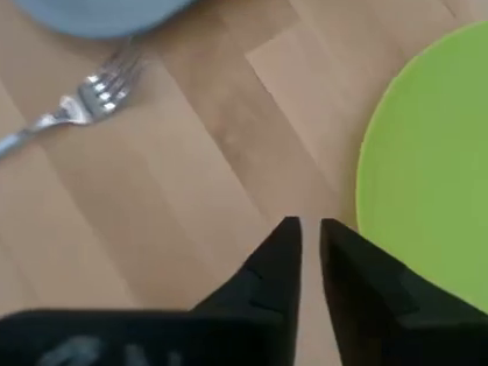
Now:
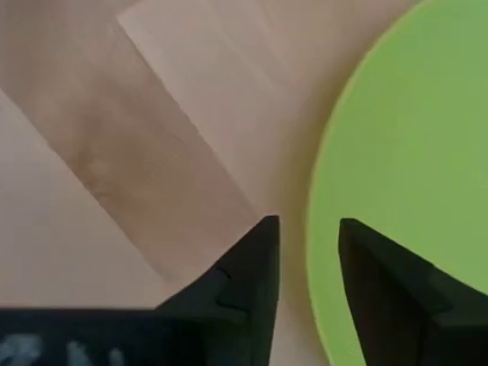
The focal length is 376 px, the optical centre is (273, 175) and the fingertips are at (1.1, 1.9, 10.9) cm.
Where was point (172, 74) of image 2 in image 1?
[276, 88]
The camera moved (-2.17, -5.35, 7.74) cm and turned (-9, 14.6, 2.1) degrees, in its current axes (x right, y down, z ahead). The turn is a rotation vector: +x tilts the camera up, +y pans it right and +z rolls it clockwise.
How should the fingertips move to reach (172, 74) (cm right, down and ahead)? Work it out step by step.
Match in image 1: (276, 88)
Lens distortion: small
With the camera's turn undone = (276, 88) rotated by (9, -14.6, -2.1) degrees = (171, 20)
Shift in y = 20 - 74 = -54 px
Pixels from centre = 20 - 175 = -155 px
Depth = (focal length · move down - pixels from centre · move ahead) / shift = (376 · (-5.35) - (-155) · 7.74) / (-54) = (-2011.6 - (-1199.7)) / (-54) = -811.9 / (-54) = 15.0 cm
Right of the camera = (x - centre x) · depth / focal length = (172 - 273) · 15.0 / 376 = -4.0 cm
Down from the camera = (y - centre y) · depth / focal length = (74 - 175) · 15.0 / 376 = -4.0 cm
From the fingertips = (right, down, depth) - fingertips = (-4.0, -4.0, 15.0) - (1.1, 1.9, 10.9) = (-5.1, -5.9, 4.1) cm
Between the fingers? no
